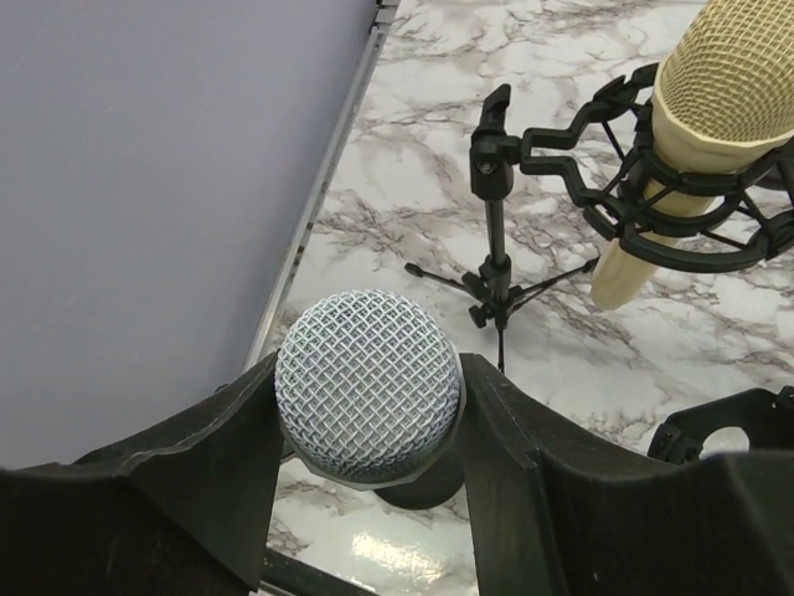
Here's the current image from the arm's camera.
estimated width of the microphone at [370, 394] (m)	0.047
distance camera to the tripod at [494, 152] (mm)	208
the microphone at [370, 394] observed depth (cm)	11.7
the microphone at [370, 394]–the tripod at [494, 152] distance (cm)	13.4
